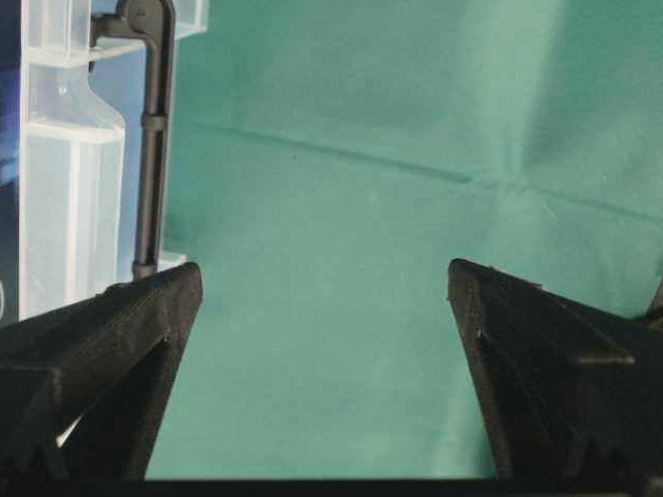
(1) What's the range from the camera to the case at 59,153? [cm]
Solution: 19.1 centimetres
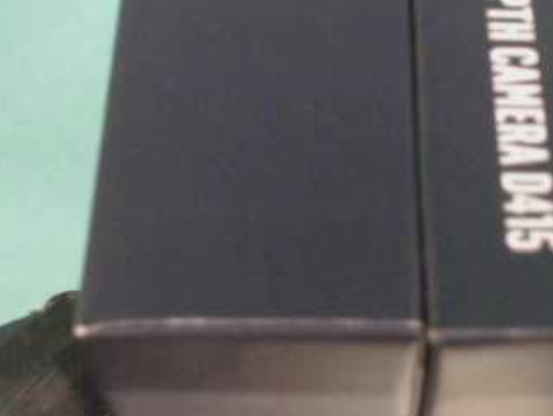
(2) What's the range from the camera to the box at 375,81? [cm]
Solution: 9.9 centimetres
